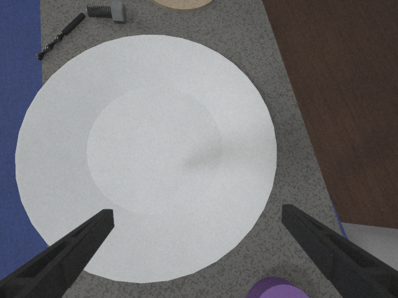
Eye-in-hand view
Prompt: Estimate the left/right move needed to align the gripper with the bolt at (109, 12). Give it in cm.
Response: 9.4 centimeters to the left

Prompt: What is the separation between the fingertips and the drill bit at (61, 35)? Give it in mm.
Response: approximately 239 millimeters

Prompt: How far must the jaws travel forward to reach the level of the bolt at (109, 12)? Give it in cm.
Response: approximately 13.9 centimeters

